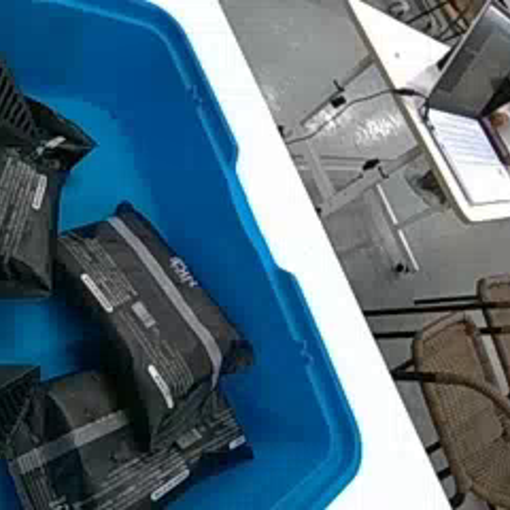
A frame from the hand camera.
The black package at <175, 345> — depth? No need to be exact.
24cm
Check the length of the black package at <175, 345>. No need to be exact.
11cm
